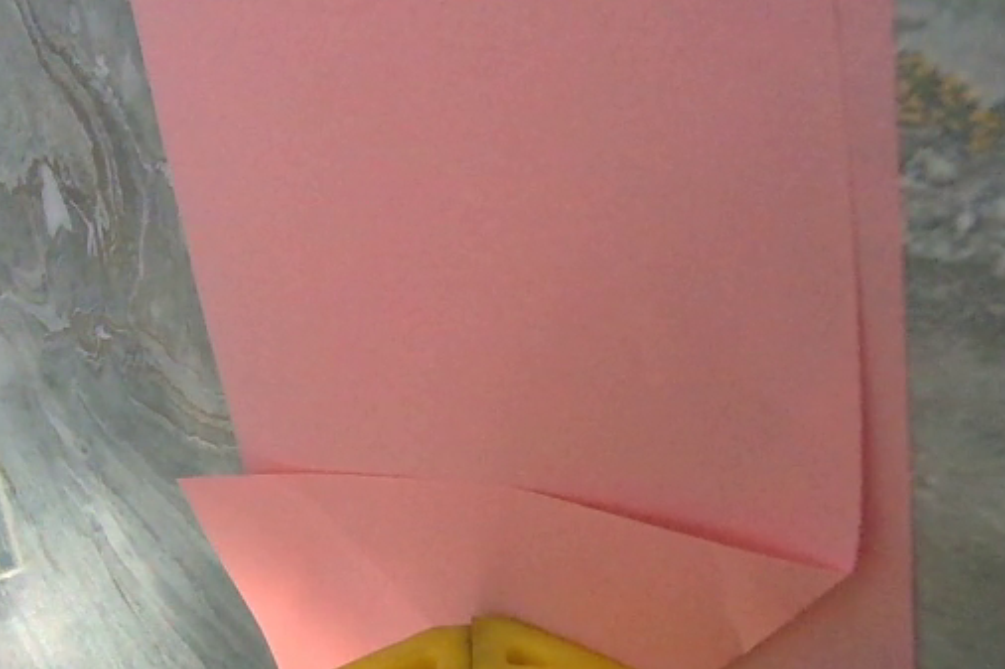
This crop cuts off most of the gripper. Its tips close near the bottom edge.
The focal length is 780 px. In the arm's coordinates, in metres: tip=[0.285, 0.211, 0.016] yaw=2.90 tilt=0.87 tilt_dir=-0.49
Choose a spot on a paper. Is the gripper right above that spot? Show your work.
Paper: pixel (521, 189)
Where the gripper would land: (492, 650)
Gap right in the picture ~ 0.008 m
Gap up in the picture ~ 0.056 m
Picture right, in the arm's axes = (cos(yaw), sin(yaw)) = (cos(2.90), sin(2.90)) = (-0.971, 0.239)
Picture up, in the arm's axes = (-sin(yaw), cos(yaw)) = (-0.239, -0.971)
Move = gap right * picture right + gap up * picture up = 0.008 * (-0.971, 0.239) + 0.056 * (-0.239, -0.971) = (-0.021, -0.052) m
New position = tip + move = (0.285, 0.211) + (-0.021, -0.052) = (0.264, 0.159) m
Length of the move = sqrt((-0.021)**2 + (-0.052)**2) = 0.056 m
Lined up (within 0.02 m)? 0.056 >= 0.02, so no
